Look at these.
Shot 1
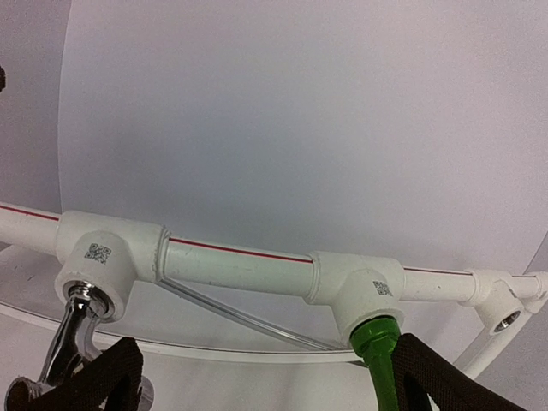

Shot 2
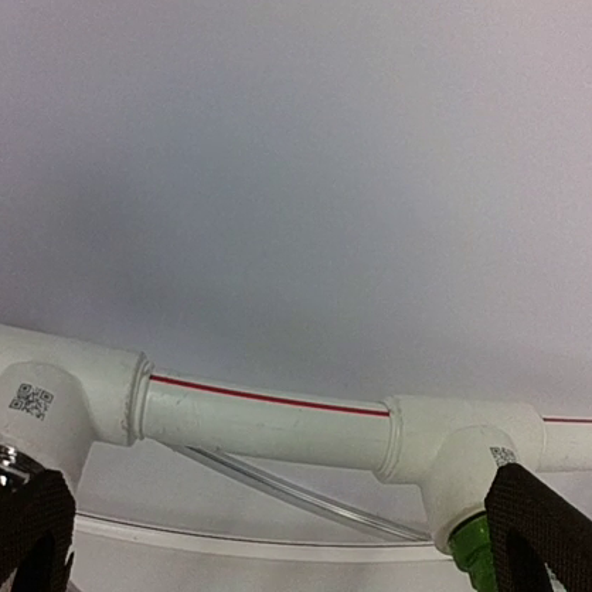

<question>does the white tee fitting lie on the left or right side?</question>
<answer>left</answer>
